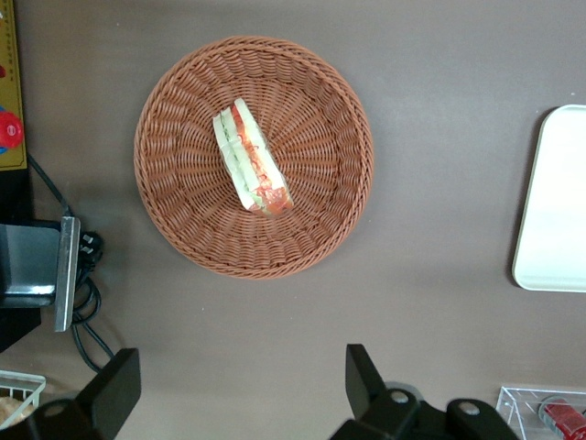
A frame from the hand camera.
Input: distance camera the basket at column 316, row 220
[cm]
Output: 49.3
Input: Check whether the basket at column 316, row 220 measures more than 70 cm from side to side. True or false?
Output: False.
